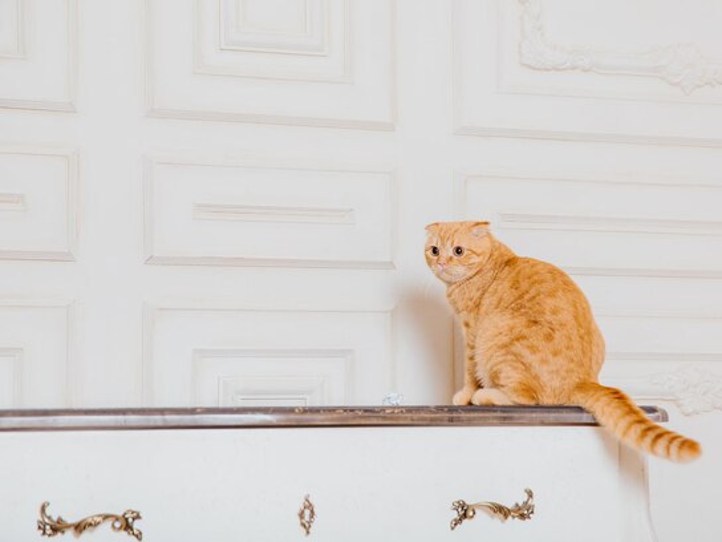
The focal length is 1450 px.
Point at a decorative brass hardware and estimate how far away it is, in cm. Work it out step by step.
Position in the image: (88, 524)
Endpoints: (37, 524), (140, 518)
Size in pixels = √((140 − 37)² + (524 − 518)²) = 103 px
Real size ≈ 13.0 cm
Depth = focal length × real size ÷ size in pixels = 1450 × 13.0 ÷ 103 = 183.0 cm
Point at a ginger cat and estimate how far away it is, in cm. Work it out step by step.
Position in the image: (534, 336)
Endpoints: (428, 233), (693, 458)
Size in pixels = √((693 − 428)² + (458 − 233)²) = 348 px
Real size ≈ 52.6 cm
Depth = focal length × real size ÷ size in pixels = 1450 × 52.6 ÷ 348 = 219.2 cm
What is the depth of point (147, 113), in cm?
246.3
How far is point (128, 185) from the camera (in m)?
2.452
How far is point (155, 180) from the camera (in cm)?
246.6
